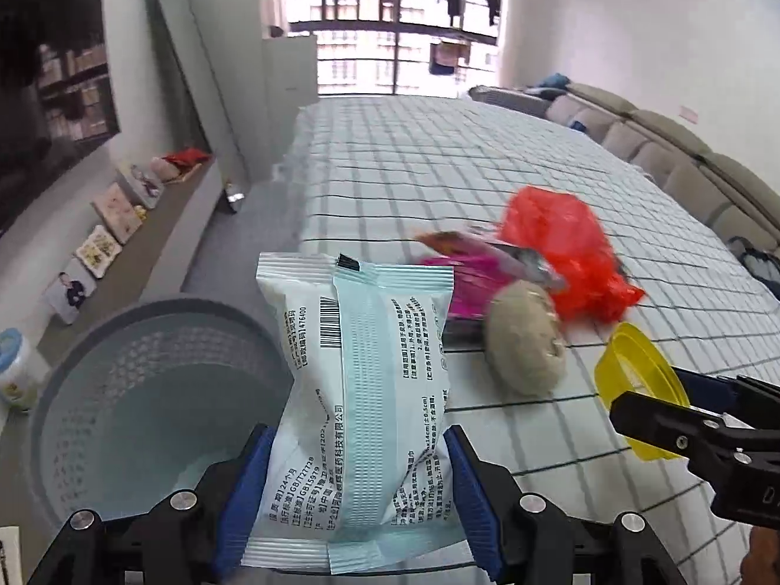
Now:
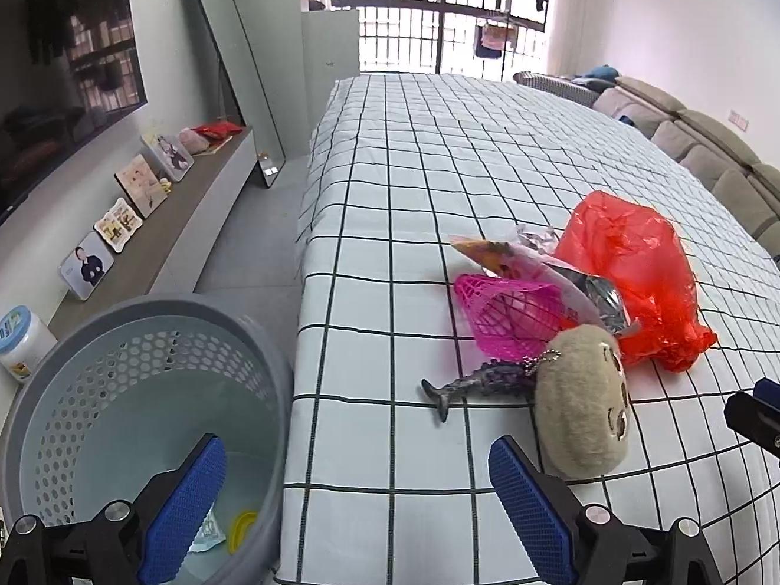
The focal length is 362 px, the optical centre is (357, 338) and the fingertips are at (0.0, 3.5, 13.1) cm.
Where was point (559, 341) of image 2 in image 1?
[498, 294]
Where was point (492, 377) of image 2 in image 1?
[451, 328]
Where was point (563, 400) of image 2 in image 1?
[505, 331]
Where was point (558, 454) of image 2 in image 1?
[508, 373]
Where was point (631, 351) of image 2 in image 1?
[564, 304]
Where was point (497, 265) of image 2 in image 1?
[450, 250]
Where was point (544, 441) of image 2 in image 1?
[497, 368]
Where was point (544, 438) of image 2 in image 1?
[497, 365]
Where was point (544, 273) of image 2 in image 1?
[486, 250]
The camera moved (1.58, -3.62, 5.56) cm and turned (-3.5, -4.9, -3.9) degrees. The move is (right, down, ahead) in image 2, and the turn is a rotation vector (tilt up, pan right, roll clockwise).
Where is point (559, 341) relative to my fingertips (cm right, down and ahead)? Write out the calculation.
Same point in image 1: (498, 294)
Lens distortion: significant, but it mostly cancels in the depth
Without the rotation = (498, 294) rotated by (3.5, 4.9, 3.9) degrees = (540, 280)
Parallax in y = 280 − 341 = -61 px
Pixels from centre = 280 − 338 = -58 px
Depth = (focal length × move down − pixels from centre × move ahead) ÷ parallax = (362 × (-3.62) − (-58) × 5.56) ÷ (-61) = (-1310.44 − (-322.48)) ÷ (-61) = -987.96 ÷ (-61) = 16.2 cm
Right of the camera ≈ 10.2 cm
Down from the camera ≈ 0.2 cm
Offset = (right, down, depth) − fingertips = (10.2, 0.2, 16.2) − (0.0, 3.5, 13.1) = (10.2, -3.3, 3.1) cm
Between the fingers? no
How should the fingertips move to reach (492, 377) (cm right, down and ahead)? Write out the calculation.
Same point in image 1: (451, 328)
Lens distortion: small
Without the rotation = (451, 328) rotated by (3.5, 4.9, 3.9) degrees = (486, 313)
Parallax in y = 313 − 377 = -64 px
Pixels from centre = 313 − 338 = -25 px
Depth = (focal length × move down − pixels from centre × move ahead) ÷ parallax = (362 × (-3.62) − (-25) × 5.56) ÷ (-64) = (-1310.44 − (-139)) ÷ (-64) = -1171.44 ÷ (-64) = 18.3 cm
Right of the camera ≈ 7.2 cm
Down from the camera ≈ 2.1 cm
Offset = (right, down, depth) − fingertips = (7.2, 2.1, 18.3) − (0.0, 3.5, 13.1) = (7.2, -1.4, 5.2) cm
Between the fingers? no
